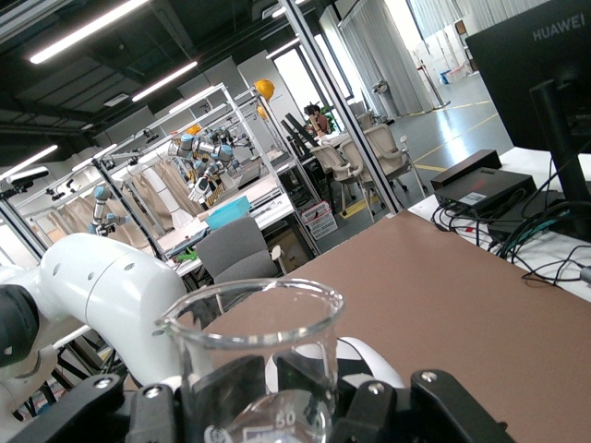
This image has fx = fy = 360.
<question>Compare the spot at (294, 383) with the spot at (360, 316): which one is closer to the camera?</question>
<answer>The spot at (294, 383)</answer>
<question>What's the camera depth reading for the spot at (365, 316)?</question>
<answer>87.8 cm</answer>
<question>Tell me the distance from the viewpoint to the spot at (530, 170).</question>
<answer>109.5 cm</answer>
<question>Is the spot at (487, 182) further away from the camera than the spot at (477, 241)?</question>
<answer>Yes</answer>
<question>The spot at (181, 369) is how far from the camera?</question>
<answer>10.3 cm</answer>
